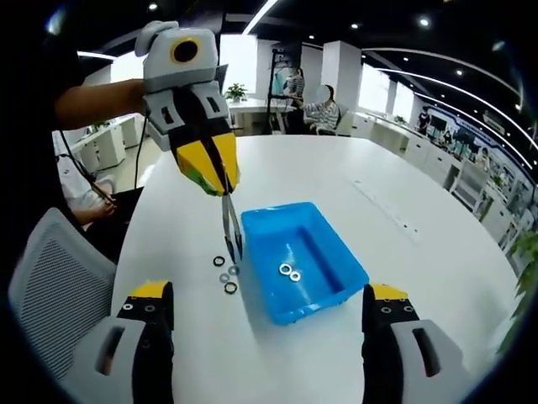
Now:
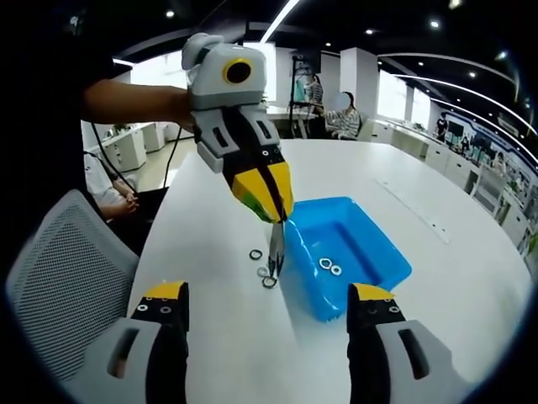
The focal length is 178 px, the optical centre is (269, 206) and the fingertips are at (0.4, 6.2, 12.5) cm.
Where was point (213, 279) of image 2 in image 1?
[181, 286]
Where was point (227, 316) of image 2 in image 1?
[194, 321]
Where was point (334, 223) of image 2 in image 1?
[298, 228]
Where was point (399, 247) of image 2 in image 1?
[357, 256]
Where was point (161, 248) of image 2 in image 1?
[136, 255]
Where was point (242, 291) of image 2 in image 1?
[207, 297]
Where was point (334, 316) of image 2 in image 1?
[291, 321]
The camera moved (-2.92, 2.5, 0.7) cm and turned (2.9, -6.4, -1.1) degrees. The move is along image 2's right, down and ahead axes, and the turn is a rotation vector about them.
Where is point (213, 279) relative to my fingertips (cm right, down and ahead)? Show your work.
In image 1: (181, 286)
Lens distortion: too large to triangulate
Depth: about 20.8 cm
Right of the camera: about -7.3 cm
Down from the camera: about 9.5 cm
From the fingertips = (right, down, depth) - fingertips = (-7.3, 9.5, 20.8) - (0.4, 6.2, 12.5) = (-7.7, 3.3, 8.3) cm
Would closing now pinch that exact spot? no
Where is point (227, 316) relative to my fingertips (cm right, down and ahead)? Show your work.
In image 1: (194, 321)
Lens distortion: too large to triangulate
Depth: about 16.7 cm
Right of the camera: about -4.7 cm
Down from the camera: about 12.3 cm
From the fingertips = (right, down, depth) - fingertips = (-4.7, 12.3, 16.7) - (0.4, 6.2, 12.5) = (-5.1, 6.1, 4.2) cm
Would closing now pinch that exact spot? no
